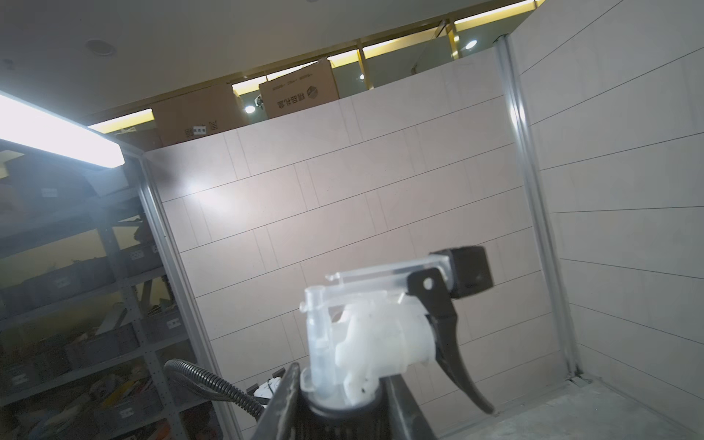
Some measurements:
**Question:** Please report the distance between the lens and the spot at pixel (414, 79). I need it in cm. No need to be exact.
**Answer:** Around 69 cm.

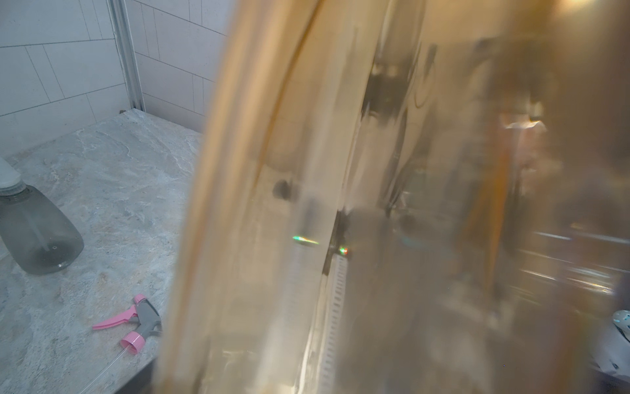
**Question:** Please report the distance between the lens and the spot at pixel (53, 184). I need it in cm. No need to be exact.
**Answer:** Around 48 cm.

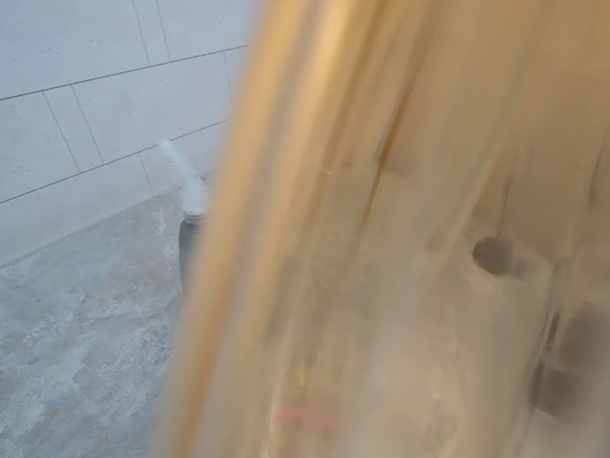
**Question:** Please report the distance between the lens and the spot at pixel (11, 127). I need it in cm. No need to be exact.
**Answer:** Around 61 cm.

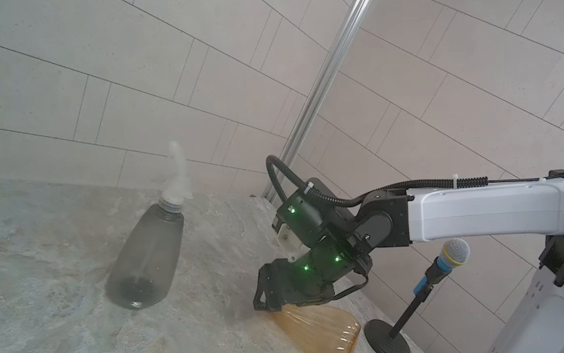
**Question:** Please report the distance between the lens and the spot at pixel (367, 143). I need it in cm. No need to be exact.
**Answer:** Around 87 cm.

